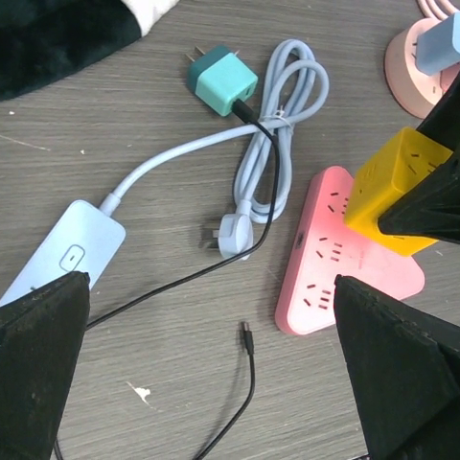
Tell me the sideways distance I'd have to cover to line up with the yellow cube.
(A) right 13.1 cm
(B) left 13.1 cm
A
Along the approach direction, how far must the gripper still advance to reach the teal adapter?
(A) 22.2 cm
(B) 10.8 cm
A
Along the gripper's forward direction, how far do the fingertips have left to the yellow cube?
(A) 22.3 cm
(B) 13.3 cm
B
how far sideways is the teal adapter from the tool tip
Right 0.6 cm
